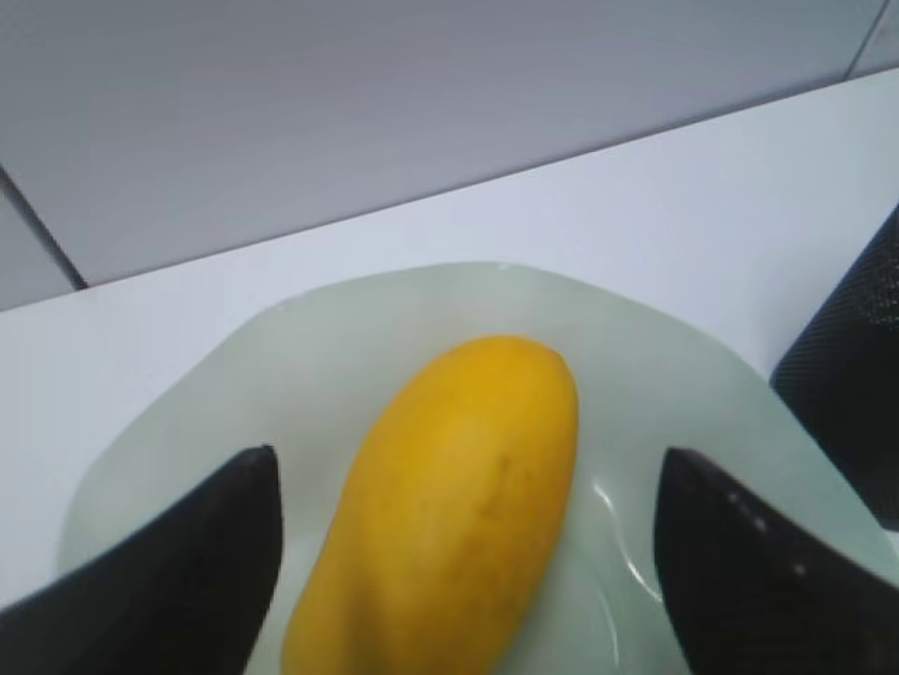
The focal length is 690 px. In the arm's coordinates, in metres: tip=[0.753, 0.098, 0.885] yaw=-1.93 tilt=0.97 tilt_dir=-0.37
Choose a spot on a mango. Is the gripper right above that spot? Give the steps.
Mango: at (423, 584)
Spot straight below the gripper: (457, 596)
Error right in the image ~ -0.008 m
Error up in the image ~ 0.002 m
Image right, in the arm's axes = (cos(yaw), sin(yaw)) = (cos(-1.93), sin(-1.93)) = (-0.352, -0.936)
Image up, in the arm's axes = (-sin(yaw), cos(yaw)) = (0.936, -0.352)
Move = error right * image right + error up * image up = -0.008 * (-0.352, -0.936) + 0.002 * (0.936, -0.352) = (0.005, 0.007) m
Target = tip + move = (0.753, 0.098) + (0.005, 0.007) = (0.758, 0.105) m
Distance to move = sqrt(0.005**2 + 0.007**2) = 0.009 m
Lined up (within 0.02 m)? 0.009 < 0.02, so yes
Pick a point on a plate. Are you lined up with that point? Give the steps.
Plate: at (306, 373)
Spot straight below the gripper: (457, 596)
Error right in the image ~ -0.048 m
Error up in the image ~ 0.068 m
Image right, in the arm's axes = (cos(yaw), sin(yaw)) = (cos(-1.93), sin(-1.93)) = (-0.352, -0.936)
Image up, in the arm's axes = (-sin(yaw), cos(yaw)) = (0.936, -0.352)
Move = error right * image right + error up * image up = -0.048 * (-0.352, -0.936) + 0.068 * (0.936, -0.352) = (0.081, 0.021) m
Target = tip + move = (0.753, 0.098) + (0.081, 0.021) = (0.834, 0.119) m
Distance to move = sqrt(0.081**2 + 0.021**2) = 0.084 m
Lined up (within 0.02 m)? 0.084 >= 0.02, so no
